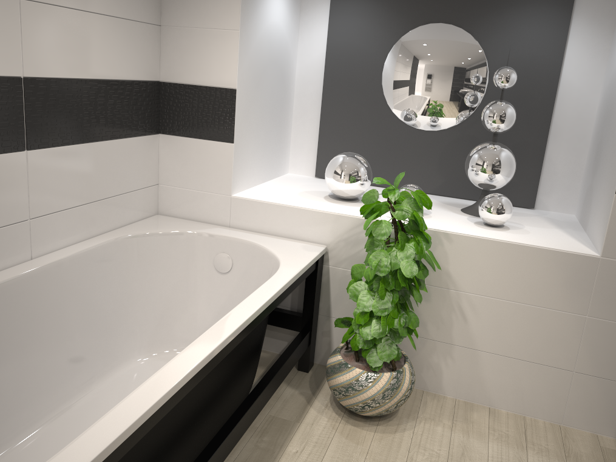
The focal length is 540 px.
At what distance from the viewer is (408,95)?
3.19 meters

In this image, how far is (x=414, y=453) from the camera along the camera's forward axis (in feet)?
7.54

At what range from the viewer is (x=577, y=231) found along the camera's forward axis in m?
2.75

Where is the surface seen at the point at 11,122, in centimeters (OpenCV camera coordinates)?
(-111, -41, 201)

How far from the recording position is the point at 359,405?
2384 mm

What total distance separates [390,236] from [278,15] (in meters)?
1.44

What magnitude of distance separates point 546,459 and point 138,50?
2647 millimetres

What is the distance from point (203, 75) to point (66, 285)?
1.23 m

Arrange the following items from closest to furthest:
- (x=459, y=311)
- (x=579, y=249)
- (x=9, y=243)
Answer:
(x=9, y=243) < (x=579, y=249) < (x=459, y=311)

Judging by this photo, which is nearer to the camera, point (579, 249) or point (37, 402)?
point (37, 402)

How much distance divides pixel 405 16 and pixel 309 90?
74 cm

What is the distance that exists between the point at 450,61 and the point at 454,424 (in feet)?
6.41

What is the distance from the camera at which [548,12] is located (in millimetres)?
2884

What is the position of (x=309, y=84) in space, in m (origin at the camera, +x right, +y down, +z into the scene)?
(0.01, -0.95, 3.44)

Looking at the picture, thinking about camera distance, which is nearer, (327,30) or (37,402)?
(37,402)

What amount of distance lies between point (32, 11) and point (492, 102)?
7.06ft

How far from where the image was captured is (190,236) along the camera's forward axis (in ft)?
9.13

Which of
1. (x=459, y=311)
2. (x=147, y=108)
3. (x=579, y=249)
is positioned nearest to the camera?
(x=579, y=249)

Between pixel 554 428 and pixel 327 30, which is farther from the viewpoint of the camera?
pixel 327 30

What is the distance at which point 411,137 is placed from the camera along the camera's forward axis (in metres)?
3.28

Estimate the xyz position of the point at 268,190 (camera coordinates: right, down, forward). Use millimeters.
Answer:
(-224, -228, 3049)

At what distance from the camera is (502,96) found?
9.10 feet

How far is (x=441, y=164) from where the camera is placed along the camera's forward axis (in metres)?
3.27
